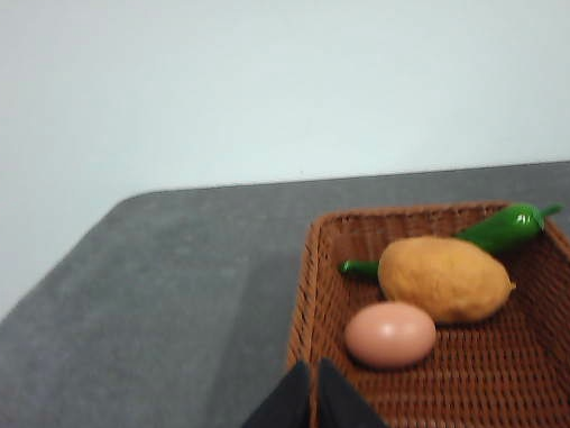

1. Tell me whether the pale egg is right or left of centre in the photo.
Right
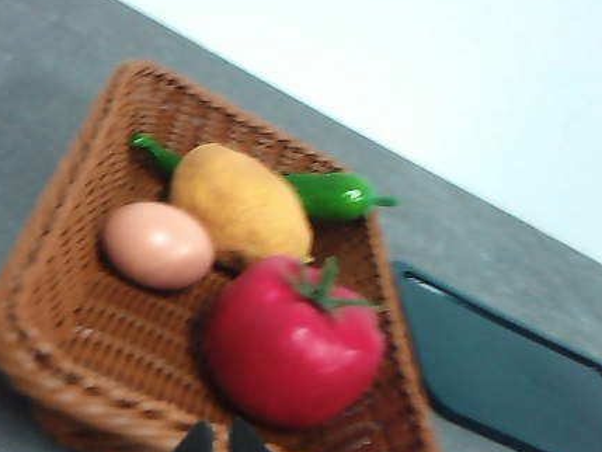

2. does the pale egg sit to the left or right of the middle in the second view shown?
Left
